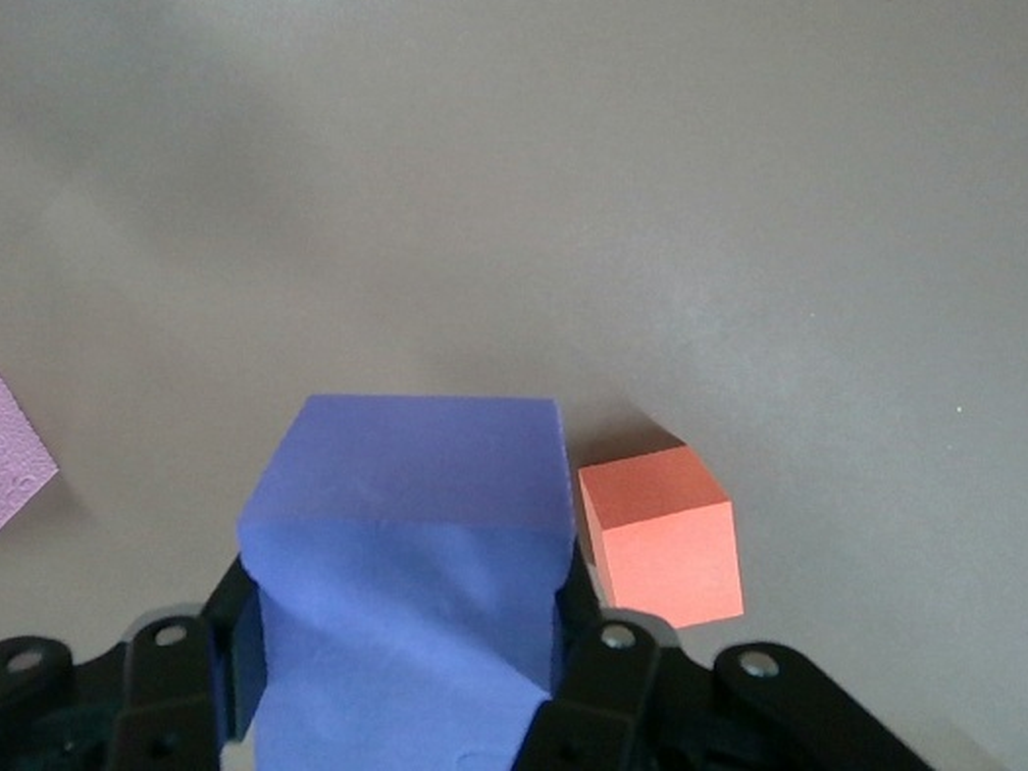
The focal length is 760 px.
Q1. the depth at the orange block? Give it in cm. Tell me briefly.
A1. 35.0 centimetres or so.

Q2. Judging by the image, how wide do you think the orange block is? Give it in cm. Tell me briefly.
A2. roughly 6.3 centimetres

